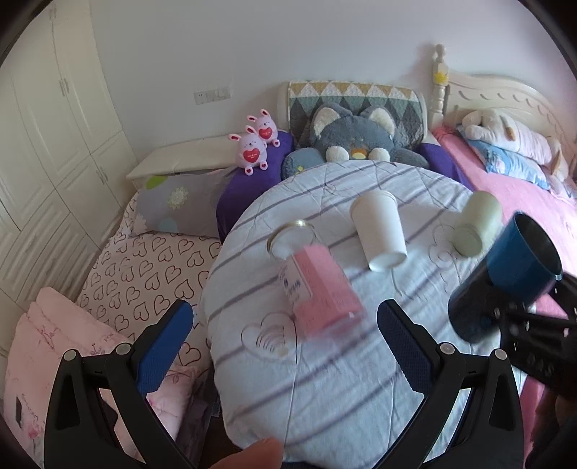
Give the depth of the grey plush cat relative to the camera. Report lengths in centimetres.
81.3 cm
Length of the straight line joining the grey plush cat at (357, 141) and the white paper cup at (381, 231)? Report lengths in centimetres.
70.3 cm
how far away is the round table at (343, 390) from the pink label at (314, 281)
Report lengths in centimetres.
12.0 cm
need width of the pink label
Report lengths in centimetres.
6.2 cm
